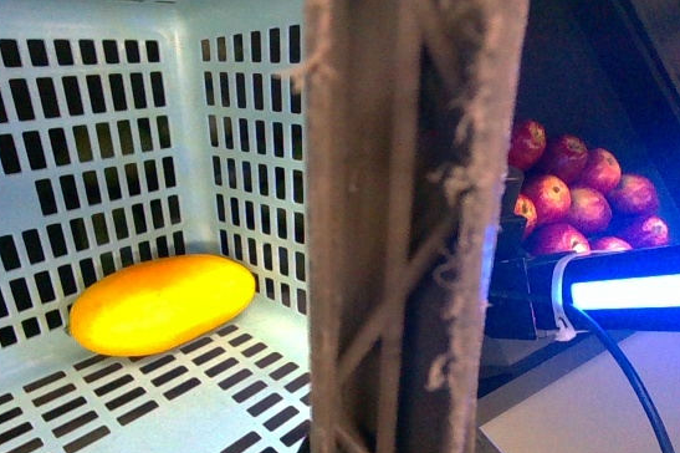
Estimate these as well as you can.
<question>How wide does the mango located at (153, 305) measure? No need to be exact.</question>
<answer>6 cm or so.</answer>
